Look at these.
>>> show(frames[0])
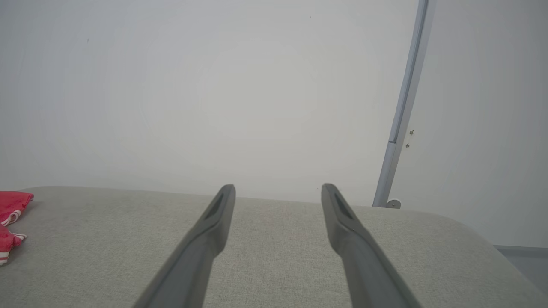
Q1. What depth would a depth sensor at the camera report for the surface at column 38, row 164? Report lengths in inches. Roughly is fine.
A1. 23

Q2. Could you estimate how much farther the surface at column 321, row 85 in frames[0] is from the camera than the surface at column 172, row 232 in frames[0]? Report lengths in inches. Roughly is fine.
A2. 7

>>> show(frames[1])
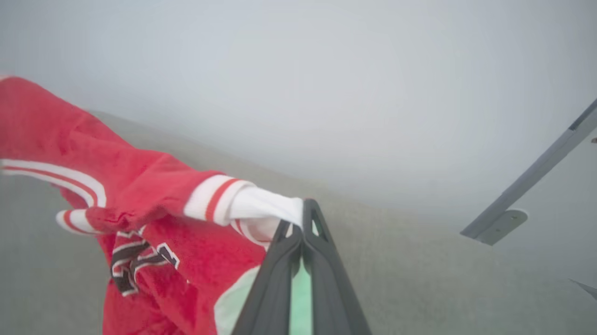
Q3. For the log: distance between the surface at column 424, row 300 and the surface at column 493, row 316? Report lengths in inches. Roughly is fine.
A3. 3

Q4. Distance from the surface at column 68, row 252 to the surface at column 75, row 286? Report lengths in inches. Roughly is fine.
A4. 2

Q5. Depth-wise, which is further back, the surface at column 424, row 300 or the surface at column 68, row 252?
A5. surface at column 68, row 252

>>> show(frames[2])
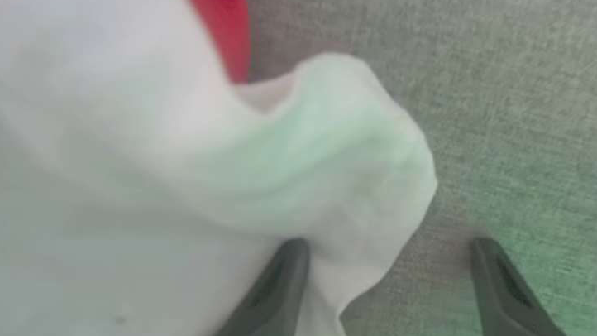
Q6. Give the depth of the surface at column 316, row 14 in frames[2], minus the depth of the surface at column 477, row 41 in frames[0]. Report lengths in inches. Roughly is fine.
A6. -14

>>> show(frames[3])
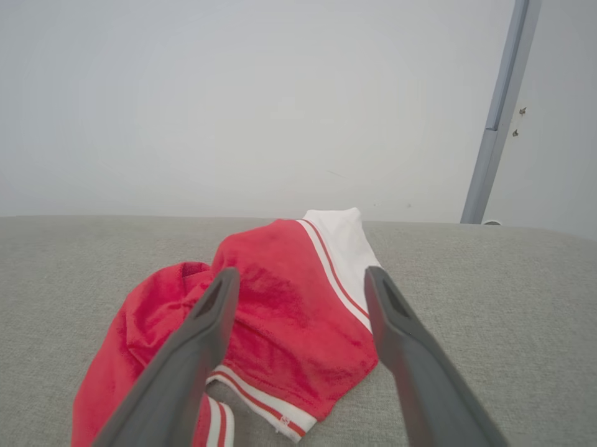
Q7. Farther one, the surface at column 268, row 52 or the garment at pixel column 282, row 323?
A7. surface at column 268, row 52

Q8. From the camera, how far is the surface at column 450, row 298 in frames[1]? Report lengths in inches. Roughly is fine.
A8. 10

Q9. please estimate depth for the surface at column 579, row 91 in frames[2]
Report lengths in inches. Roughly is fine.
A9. 4

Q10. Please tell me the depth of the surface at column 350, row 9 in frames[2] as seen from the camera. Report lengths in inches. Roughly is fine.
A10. 4

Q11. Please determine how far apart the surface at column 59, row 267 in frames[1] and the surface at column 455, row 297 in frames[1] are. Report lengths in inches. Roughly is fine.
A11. 19

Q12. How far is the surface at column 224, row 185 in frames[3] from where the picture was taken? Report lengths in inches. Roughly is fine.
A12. 22

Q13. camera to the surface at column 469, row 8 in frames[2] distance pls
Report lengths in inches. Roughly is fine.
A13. 4

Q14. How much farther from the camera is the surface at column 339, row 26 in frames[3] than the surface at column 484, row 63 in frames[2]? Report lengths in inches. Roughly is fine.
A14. 14

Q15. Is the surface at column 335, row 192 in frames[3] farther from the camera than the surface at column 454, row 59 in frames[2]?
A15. yes

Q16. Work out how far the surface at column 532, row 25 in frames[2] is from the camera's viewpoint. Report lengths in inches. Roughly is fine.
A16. 4

